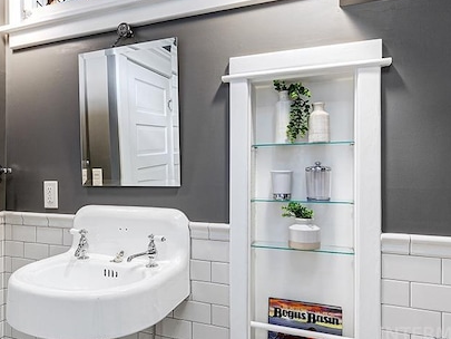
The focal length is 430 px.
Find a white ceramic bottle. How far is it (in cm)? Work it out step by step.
Pixel: (282, 117)
Edges: (281, 143), (283, 90)
Apparent span = sqrt((283 - 281)**2 + (143 - 90)**2) = 53 px
Actual span ~ 14.7 cm
Distance = focal length * actual span / apparent span = 430 * 14.7 / 53 = 119.3 cm
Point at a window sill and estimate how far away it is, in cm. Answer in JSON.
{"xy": [167, 3], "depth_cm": 133.2}
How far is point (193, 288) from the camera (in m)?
1.30
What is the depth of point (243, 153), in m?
1.21
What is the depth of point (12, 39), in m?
1.58
